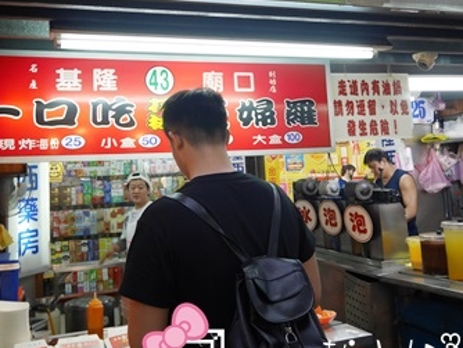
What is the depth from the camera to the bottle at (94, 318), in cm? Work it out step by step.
Opposite edges: (95, 293), (95, 334)
Real span across the view ~ 15.5 cm
Span in pixels = 334 - 293 = 41 px
Focal length ~ 560 px
Depth = focal length * real span / span in pixels = 560 * 15.5 / 41 = 211.7 cm
